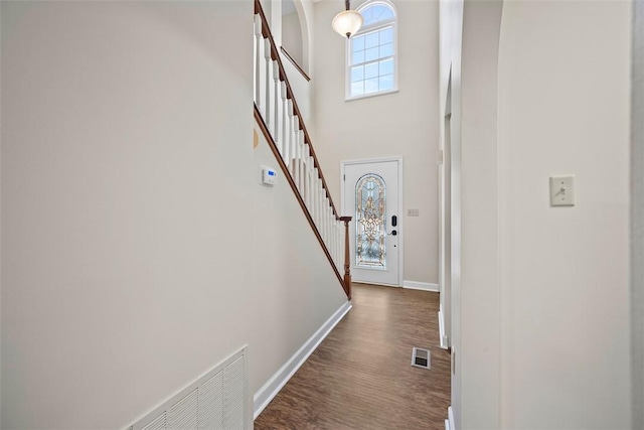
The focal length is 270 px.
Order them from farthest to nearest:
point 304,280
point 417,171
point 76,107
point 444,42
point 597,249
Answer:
point 417,171
point 444,42
point 304,280
point 597,249
point 76,107

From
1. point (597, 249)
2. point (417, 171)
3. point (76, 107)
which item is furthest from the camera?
point (417, 171)

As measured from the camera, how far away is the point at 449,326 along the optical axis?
2.32 m

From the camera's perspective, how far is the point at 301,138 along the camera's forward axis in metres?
2.36

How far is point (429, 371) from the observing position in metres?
2.04

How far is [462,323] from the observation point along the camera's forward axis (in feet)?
3.77

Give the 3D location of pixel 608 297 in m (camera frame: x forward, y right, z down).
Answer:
(1.03, 1.10, 0.32)

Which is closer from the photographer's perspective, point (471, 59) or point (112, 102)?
point (112, 102)

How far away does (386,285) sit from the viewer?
4328 millimetres

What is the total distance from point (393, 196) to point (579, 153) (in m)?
3.24

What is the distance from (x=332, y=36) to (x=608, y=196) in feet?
15.9

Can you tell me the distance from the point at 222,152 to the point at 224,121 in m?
0.14

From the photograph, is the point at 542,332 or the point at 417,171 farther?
the point at 417,171

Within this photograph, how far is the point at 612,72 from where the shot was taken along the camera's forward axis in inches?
40.0

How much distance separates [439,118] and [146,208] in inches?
160

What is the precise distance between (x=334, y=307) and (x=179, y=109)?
96.4 inches

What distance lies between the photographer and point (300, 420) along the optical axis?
1565 mm

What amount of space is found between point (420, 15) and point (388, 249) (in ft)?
11.8

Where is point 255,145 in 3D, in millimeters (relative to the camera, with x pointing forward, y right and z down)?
(1611, -403, -418)

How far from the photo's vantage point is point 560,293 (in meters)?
1.09

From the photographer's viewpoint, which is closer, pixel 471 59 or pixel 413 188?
pixel 471 59

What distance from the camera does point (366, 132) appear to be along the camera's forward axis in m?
4.47

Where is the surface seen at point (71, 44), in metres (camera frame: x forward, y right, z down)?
(0.67, -0.63, -0.43)
